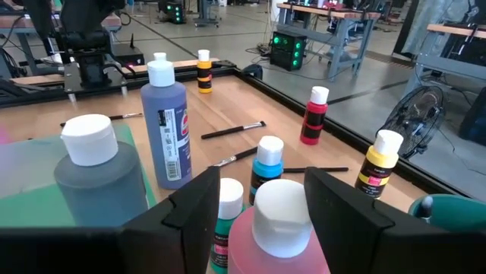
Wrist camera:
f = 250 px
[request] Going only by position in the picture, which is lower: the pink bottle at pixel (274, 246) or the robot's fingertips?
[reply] The pink bottle at pixel (274, 246).
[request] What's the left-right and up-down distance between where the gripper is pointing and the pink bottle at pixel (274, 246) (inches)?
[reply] 0.1 in to the right, 1.1 in down.
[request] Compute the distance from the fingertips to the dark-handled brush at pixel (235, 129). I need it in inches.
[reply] Around 14.0 in.
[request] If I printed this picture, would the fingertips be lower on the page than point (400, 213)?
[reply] No.
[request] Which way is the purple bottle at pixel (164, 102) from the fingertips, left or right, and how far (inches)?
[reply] 3.7 in to the left.
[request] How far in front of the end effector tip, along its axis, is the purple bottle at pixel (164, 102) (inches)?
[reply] Around 6.3 in.
